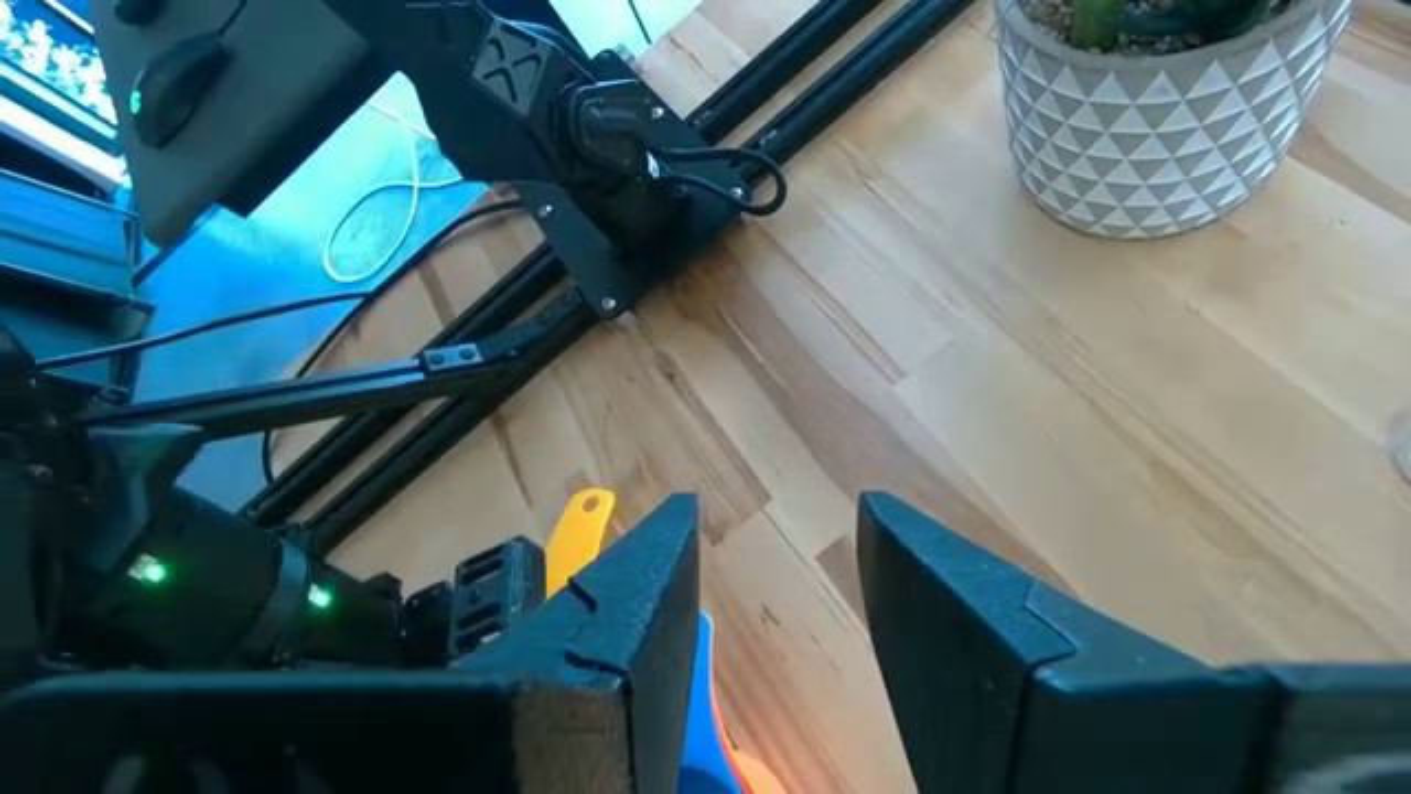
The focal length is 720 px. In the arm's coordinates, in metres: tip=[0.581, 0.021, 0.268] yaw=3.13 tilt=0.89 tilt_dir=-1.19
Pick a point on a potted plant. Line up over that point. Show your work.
Potted plant: at (1158, 87)
Going straight down, the gripper lands at: (990, 662)
Error right in the picture ≈ 0.105 m
Error up in the picture ≈ 0.193 m
Picture right, in the arm's axes = (cos(yaw), sin(yaw)) = (cos(3.13), sin(3.13)) = (-1.000, 0.012)
Picture up, in the arm's axes = (-sin(yaw), cos(yaw)) = (-0.012, -1.000)
Move = error right * picture right + error up * picture up = 0.105 * (-1.000, 0.012) + 0.193 * (-0.012, -1.000) = (-0.107, -0.192) m
Target = tip + move = (0.581, 0.021) + (-0.107, -0.192) = (0.474, -0.171) m
Length of the move = sqrt((-0.107)^2 + (-0.192)^2) = 0.220 m
Lined up before the move (within 0.02 m)? 0.220 >= 0.02, so no
